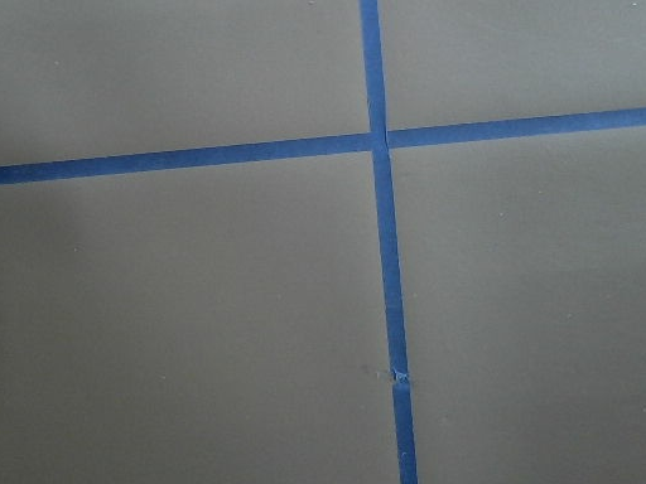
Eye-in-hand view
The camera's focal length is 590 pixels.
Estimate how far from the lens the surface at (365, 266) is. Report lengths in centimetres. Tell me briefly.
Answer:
From where the picture was taken, the surface at (365, 266) is about 33.1 cm away.
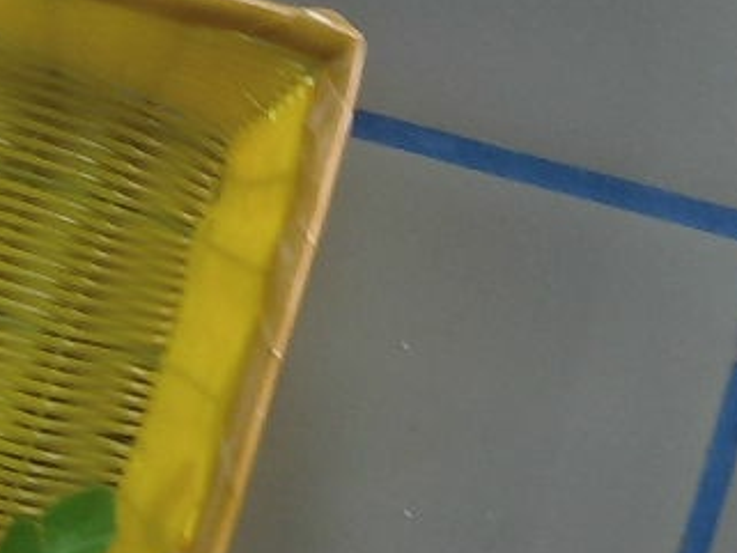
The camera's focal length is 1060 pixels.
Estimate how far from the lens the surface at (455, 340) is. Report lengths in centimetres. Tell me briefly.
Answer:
From where the picture was taken, the surface at (455, 340) is about 36.3 cm away.
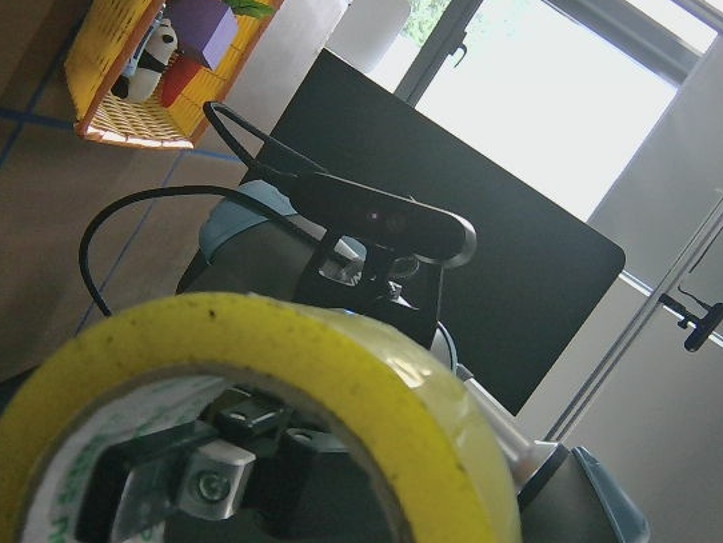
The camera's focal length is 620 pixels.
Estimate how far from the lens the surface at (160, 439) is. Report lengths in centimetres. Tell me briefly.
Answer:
From where the picture was taken, the surface at (160, 439) is about 13.5 cm away.
